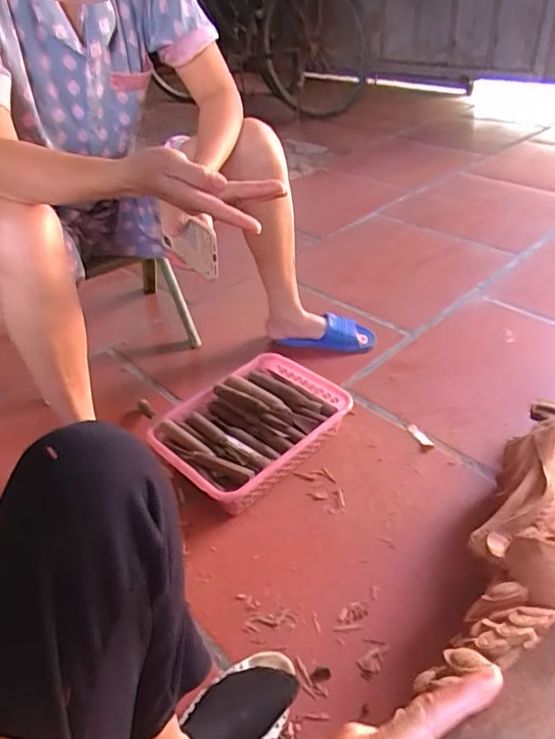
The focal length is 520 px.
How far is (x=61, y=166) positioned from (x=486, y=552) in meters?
0.664

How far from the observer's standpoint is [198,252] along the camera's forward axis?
2.451 ft

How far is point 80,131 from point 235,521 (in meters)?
0.662

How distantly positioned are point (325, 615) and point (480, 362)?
0.641m

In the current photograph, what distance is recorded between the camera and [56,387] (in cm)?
78.9

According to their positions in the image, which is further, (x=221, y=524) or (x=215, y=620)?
(x=221, y=524)

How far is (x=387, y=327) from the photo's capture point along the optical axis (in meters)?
1.238

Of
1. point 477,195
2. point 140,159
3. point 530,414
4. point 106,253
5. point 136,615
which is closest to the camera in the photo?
point 136,615

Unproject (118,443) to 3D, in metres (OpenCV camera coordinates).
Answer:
(-0.113, 0.053, 0.371)

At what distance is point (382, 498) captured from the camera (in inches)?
33.52

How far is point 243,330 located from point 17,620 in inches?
43.12

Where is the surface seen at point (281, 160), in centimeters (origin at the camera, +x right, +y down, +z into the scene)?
(0.8, -38.5, 96.9)

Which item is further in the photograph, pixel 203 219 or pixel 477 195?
pixel 477 195

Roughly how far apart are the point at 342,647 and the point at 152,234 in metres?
0.787

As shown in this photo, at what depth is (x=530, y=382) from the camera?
41.60 inches

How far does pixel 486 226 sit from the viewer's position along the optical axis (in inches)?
63.45

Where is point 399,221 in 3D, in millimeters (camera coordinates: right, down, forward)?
(395, -478, 1701)

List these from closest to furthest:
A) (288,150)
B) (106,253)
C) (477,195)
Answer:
(106,253)
(477,195)
(288,150)

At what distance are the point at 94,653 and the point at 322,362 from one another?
0.841 metres

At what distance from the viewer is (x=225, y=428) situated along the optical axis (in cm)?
93.8

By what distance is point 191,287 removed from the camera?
136.1 centimetres

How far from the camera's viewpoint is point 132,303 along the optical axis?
55.33 inches
